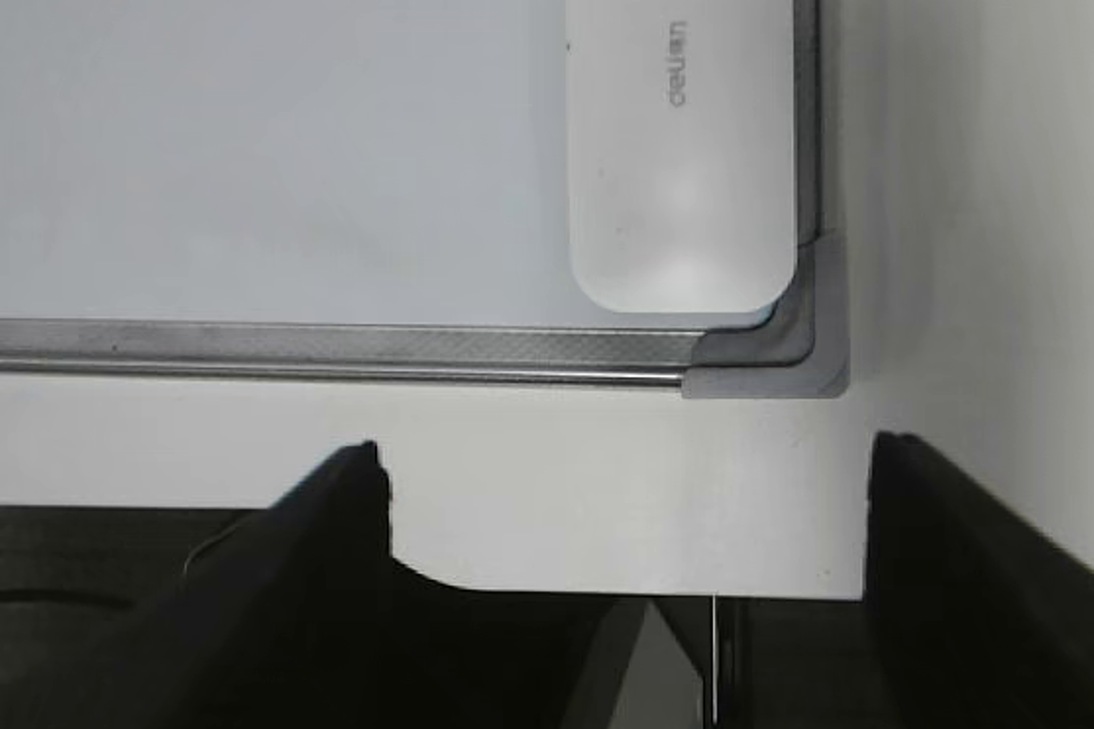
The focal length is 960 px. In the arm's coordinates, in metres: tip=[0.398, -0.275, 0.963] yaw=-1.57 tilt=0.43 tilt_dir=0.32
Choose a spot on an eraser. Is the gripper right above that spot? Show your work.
Eraser: pixel (678, 85)
Where the gripper would land: (693, 375)
Gap right in the picture ≈ -0.004 m
Gap up in the picture ≈ 0.086 m
Picture right, in the arm's axes = (cos(yaw), sin(yaw)) = (cos(-1.57), sin(-1.57)) = (0.001, -1.000)
Picture up, in the arm's axes = (-sin(yaw), cos(yaw)) = (1.000, 0.001)
Move = gap right * picture right + gap up * picture up = -0.004 * (0.001, -1.000) + 0.086 * (1.000, 0.001) = (0.086, 0.004) m
Target = tip + move = (0.398, -0.275) + (0.086, 0.004) = (0.484, -0.271) m
Length of the move = sqrt(0.086^2 + 0.004^2) = 0.086 m
Lined up (within 0.02 m)? 0.086 >= 0.02, so no
